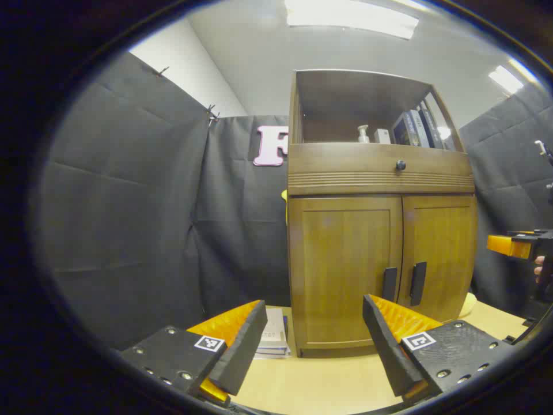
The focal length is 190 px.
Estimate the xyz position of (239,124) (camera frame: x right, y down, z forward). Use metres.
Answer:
(-0.303, -0.687, 1.228)

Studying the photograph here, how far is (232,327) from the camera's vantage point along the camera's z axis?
100mm

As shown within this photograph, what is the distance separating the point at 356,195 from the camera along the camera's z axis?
1.507 feet

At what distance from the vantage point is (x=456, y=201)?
0.372m

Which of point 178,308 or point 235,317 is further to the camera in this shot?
point 178,308

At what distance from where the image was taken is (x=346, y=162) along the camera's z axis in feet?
1.545

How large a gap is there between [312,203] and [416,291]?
43.8 centimetres

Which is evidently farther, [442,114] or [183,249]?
[183,249]

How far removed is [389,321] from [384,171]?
47.4cm

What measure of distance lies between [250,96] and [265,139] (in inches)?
61.95

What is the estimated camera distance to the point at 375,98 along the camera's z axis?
690 mm

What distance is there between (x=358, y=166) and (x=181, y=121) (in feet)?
3.580

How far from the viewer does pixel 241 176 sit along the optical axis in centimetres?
114.8

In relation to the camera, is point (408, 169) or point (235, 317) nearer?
point (235, 317)

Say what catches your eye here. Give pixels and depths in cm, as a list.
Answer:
- wooden shoe cabinet (382, 230): 43.5 cm

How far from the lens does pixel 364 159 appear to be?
1.510ft

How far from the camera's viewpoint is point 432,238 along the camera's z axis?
1.271ft

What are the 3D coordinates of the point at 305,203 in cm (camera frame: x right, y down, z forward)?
(7.5, -1.1, 48.5)
